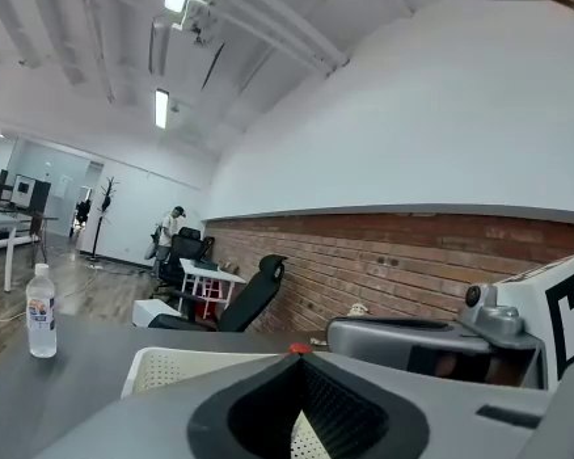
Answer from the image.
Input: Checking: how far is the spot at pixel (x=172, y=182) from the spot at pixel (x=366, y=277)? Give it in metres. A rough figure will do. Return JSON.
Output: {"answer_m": 4.8}
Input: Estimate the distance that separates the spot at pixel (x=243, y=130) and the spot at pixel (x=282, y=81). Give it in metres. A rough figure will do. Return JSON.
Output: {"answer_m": 1.5}
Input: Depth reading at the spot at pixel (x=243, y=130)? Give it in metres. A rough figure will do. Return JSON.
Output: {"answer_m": 3.6}
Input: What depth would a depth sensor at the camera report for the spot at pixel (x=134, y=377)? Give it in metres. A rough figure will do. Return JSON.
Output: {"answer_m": 0.2}
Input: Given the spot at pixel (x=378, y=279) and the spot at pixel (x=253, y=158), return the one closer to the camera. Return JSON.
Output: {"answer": "spot at pixel (x=378, y=279)"}
